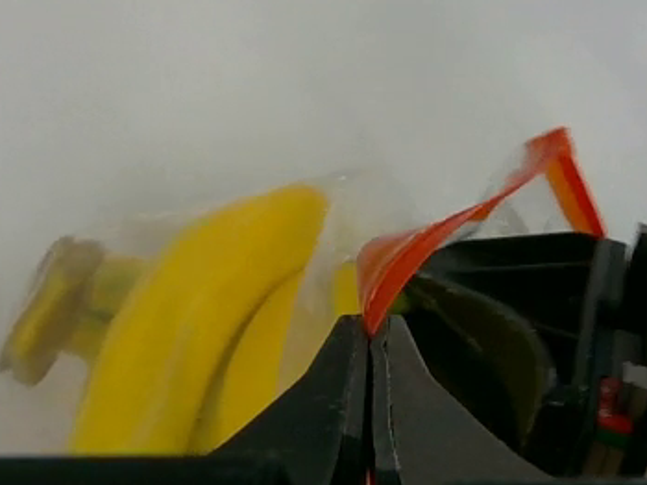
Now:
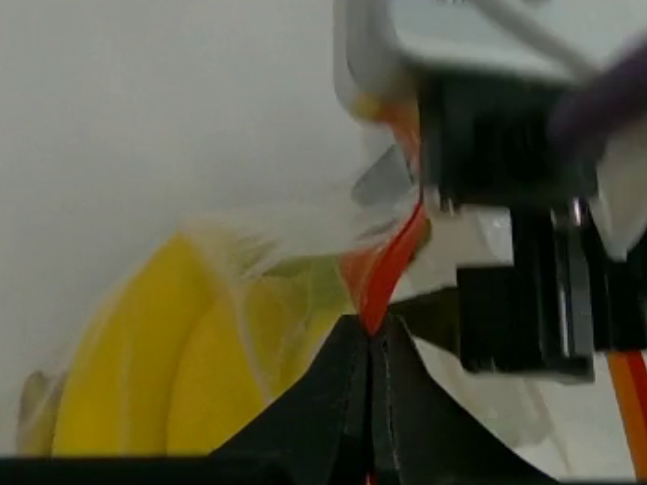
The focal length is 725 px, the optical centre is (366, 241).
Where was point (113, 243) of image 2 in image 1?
[198, 195]
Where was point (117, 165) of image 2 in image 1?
[205, 124]
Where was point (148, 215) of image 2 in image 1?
[231, 172]
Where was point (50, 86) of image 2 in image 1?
[149, 45]
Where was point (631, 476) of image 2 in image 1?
on the gripper
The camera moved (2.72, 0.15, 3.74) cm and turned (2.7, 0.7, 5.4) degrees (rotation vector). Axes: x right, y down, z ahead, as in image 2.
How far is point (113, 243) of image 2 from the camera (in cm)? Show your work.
Same point in image 1: (198, 195)
Lens distortion: small
With the camera's turn undone = (198, 195) rotated by (-2.7, -0.7, -5.4) degrees = (187, 246)
Disparity in x = 187 - 113 = 74 px
Pixels from centre = 187 - 366 = -179 px
Depth = (focal length * move right - pixels from centre * move ahead) / disparity = (725 * 2.72 - (-179) * 3.74) / 74 = (1972 - (-669.46)) / 74 = 2641.46 / 74 = 35.7 cm
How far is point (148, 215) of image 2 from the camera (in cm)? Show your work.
Same point in image 1: (231, 172)
Lens distortion: small
With the camera's turn undone = (231, 172) rotated by (-2.7, -0.7, -5.4) degrees = (218, 220)
Disparity in x = 218 - 148 = 70 px
Pixels from centre = 218 - 366 = -148 px
Depth = (focal length * move right - pixels from centre * move ahead) / disparity = (725 * 2.72 - (-148) * 3.74) / 70 = (1972 - (-553.52)) / 70 = 2525.52 / 70 = 36.1 cm
